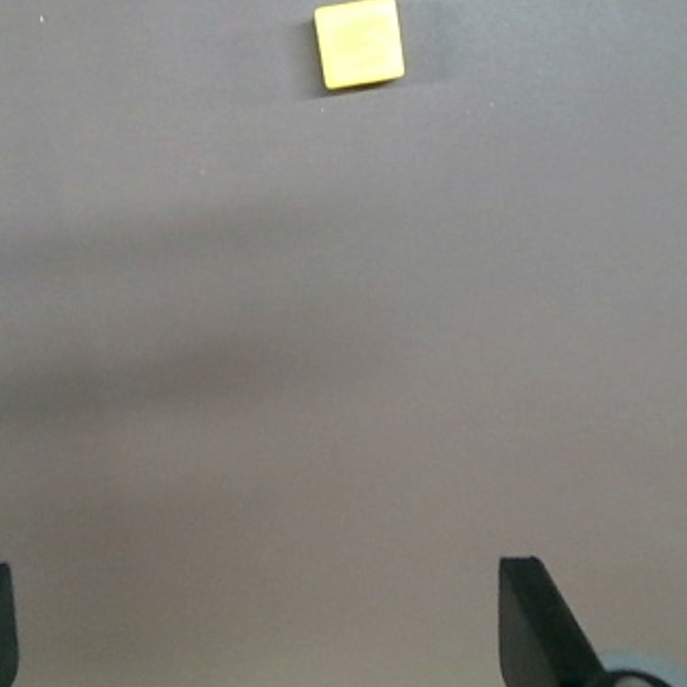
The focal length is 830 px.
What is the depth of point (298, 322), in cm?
60.1
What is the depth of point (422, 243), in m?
0.585
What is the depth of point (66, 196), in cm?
58.6
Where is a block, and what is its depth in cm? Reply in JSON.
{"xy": [356, 41], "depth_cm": 51.4}
